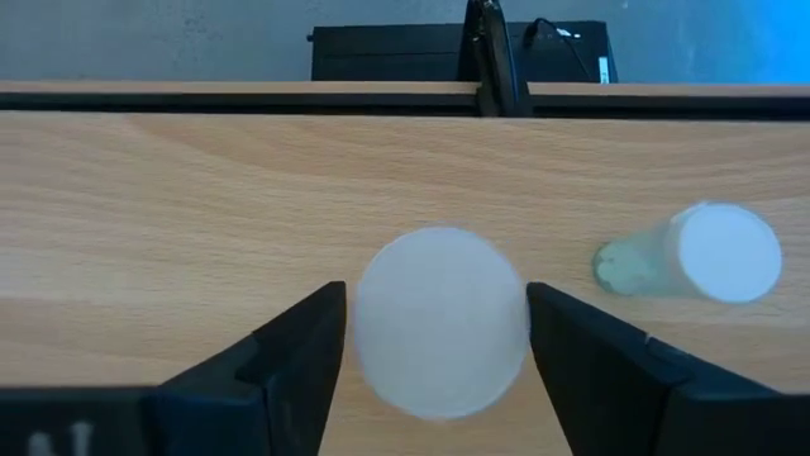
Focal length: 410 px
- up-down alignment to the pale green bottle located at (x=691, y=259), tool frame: Up 10 millimeters.
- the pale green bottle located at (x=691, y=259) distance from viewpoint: 107 millimeters.
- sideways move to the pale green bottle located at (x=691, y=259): Right 65 millimeters.
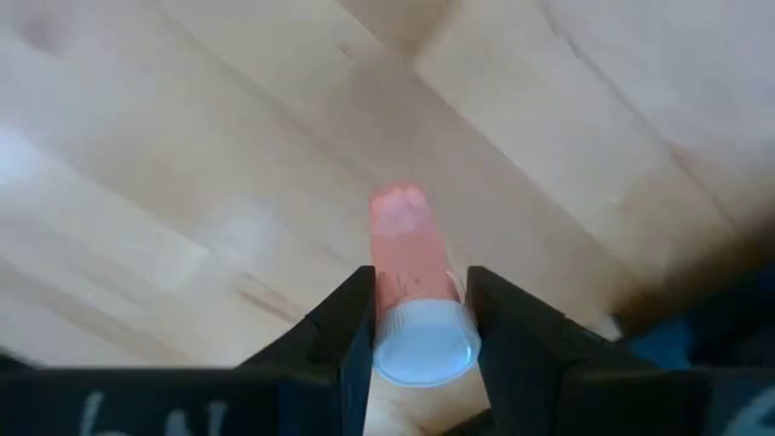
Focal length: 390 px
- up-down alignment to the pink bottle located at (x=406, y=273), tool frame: Up 7 millimeters.
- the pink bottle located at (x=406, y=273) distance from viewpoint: 100 millimeters.
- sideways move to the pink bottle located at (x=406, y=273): Left 5 millimeters.
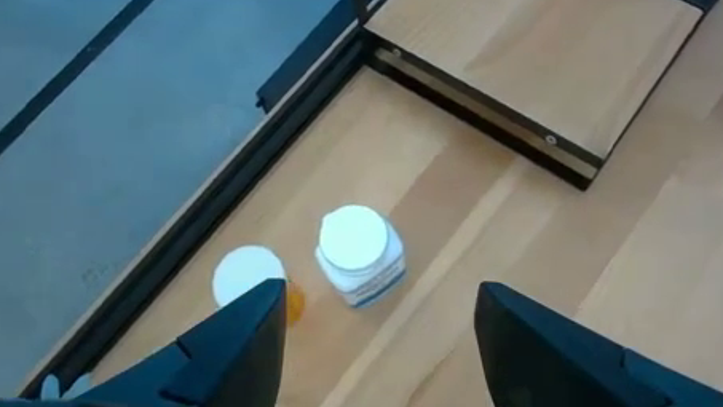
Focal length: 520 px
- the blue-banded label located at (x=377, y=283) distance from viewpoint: 324 millimeters.
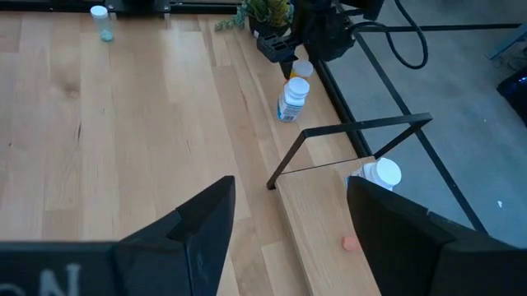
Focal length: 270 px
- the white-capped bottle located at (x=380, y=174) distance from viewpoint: 365 millimeters.
